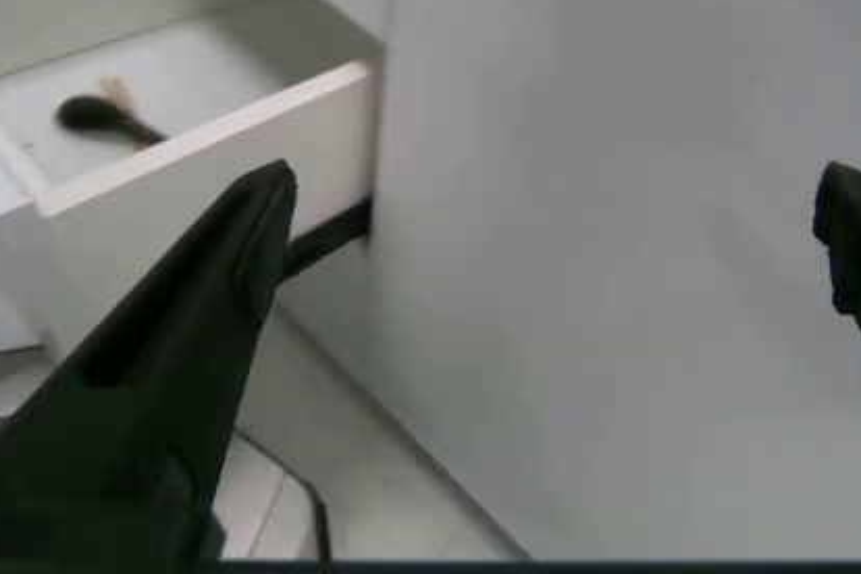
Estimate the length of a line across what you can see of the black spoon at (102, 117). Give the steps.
Actual size ≈ 7.6 cm
Edge pixels: (59, 109), (149, 126)
Apparent size = sqrt((149 - 59)^2 + (126 - 109)^2) = 92 px
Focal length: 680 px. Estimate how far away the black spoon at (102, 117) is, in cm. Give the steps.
Distance = focal length * actual size / apparent size = 680 * 7.6 / 92 = 56.2 cm
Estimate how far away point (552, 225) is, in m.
0.39
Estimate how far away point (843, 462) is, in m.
0.32
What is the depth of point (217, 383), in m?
0.09
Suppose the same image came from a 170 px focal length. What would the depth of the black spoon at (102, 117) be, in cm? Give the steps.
Distance = focal length * actual size / apparent size = 170 * 7.6 / 92 = 14.0 cm
